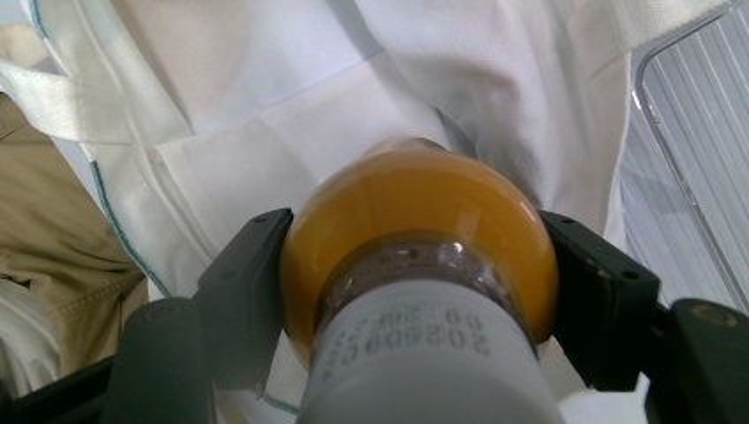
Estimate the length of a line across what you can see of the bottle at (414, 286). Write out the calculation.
True size ~ 5.7 cm
Edge pixels: (283, 291), (555, 282)
Size in the image = sqrt((555 - 283)**2 + (291 - 282)**2) = 272 px
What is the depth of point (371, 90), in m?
0.21
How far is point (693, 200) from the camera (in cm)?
21.2
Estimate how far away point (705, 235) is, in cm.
21.6
